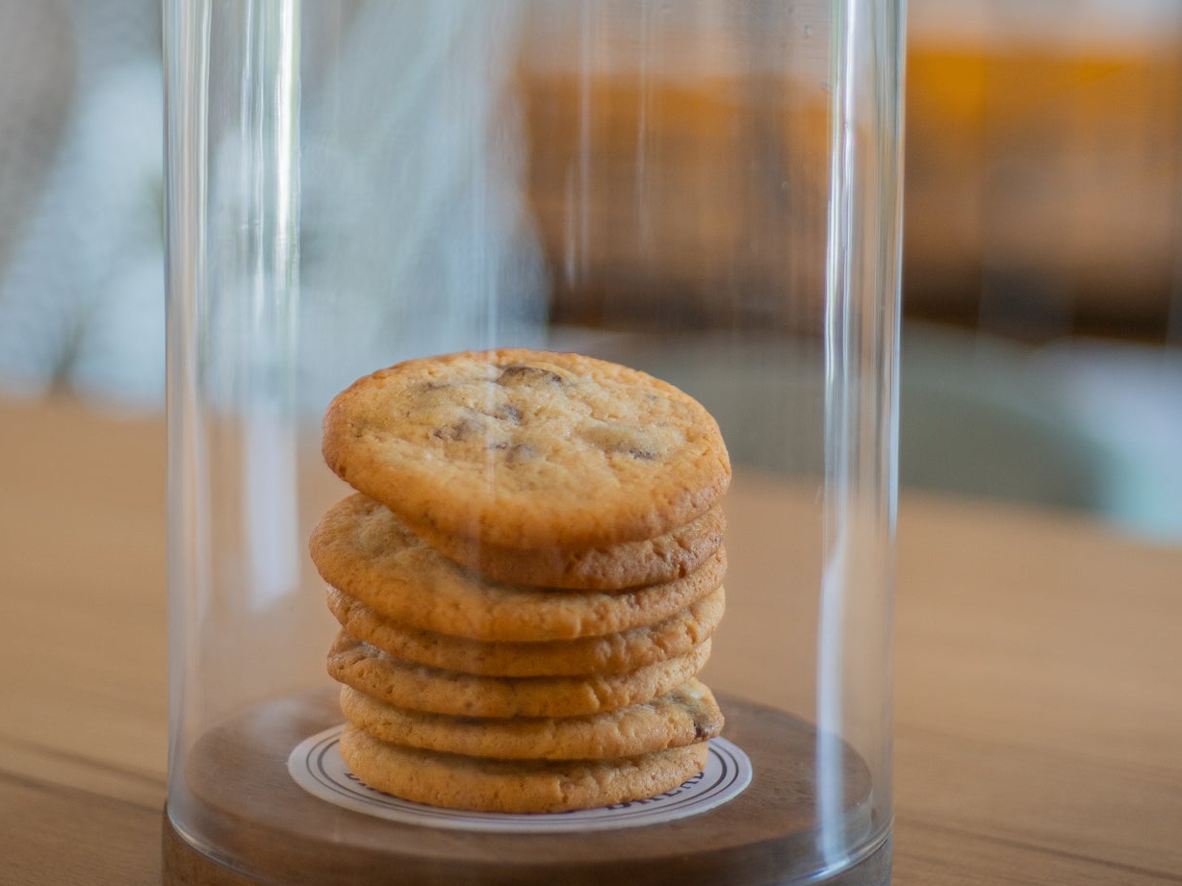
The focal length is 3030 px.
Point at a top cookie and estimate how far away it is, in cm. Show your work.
Position in the image: (527, 449)
Edge pixels: (321, 433), (726, 466)
Span in pixels = √((726 − 321)² + (466 − 433)²) = 406 px
Real span ≈ 7.9 cm
Distance from the camera = focal length × real span / span in pixels = 3030 × 7.9 / 406 = 59.0 cm
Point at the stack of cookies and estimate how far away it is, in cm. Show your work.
Position in the image: (522, 579)
Edge pixels: (505, 352), (538, 809)
Span in pixels = √((538 − 505)² + (809 − 352)²) = 458 px
Real span ≈ 8.7 cm
Distance from the camera = focal length × real span / span in pixels = 3030 × 8.7 / 458 = 57.6 cm
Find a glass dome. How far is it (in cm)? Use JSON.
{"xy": [518, 189], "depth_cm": 68.5}
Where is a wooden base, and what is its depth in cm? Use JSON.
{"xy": [526, 880], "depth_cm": 54.5}
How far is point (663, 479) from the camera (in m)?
0.578
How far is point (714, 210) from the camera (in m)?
0.691
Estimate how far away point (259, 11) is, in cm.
66.8
